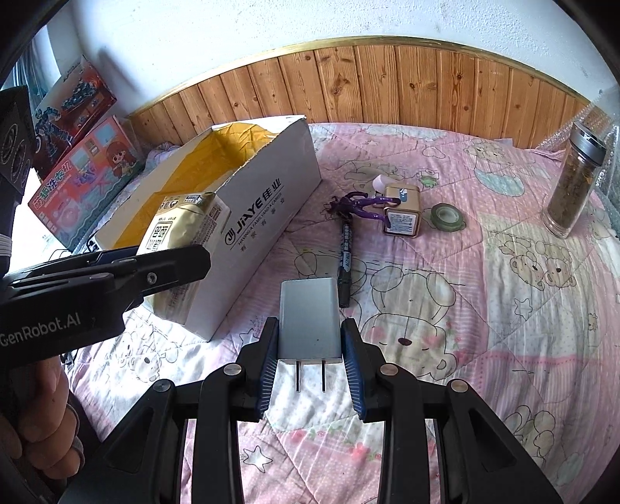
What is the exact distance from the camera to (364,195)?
0.302m

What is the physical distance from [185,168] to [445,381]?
0.498 metres

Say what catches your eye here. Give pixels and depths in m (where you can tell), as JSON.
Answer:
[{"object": "glass jar", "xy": [574, 182]}, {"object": "green tape roll", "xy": [448, 217], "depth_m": 0.281}, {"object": "pack", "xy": [186, 229], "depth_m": 0.112}, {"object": "small gold box", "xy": [401, 213], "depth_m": 0.259}, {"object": "purple clip", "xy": [360, 206], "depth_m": 0.293}, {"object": "grey charger plug", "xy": [310, 318], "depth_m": 0.111}]

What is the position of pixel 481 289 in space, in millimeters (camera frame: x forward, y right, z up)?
(218, 195, -30)

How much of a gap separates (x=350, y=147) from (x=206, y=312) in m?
0.399

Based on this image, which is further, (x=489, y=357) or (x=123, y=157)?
(x=123, y=157)

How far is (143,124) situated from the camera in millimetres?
641

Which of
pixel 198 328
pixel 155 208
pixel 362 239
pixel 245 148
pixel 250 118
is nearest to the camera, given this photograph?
pixel 198 328

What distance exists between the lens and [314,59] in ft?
1.313

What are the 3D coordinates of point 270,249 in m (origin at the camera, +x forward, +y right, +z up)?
(0.317, -0.052, 0.019)

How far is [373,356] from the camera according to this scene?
0.088 m

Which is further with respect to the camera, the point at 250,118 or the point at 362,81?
the point at 250,118

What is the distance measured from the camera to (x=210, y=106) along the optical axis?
0.560 metres

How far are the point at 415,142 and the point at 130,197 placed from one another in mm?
546

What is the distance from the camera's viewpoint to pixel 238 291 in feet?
0.917

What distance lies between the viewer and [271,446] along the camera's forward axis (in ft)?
0.561

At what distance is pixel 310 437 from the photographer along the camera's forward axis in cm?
17.2

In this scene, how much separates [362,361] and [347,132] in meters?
0.524
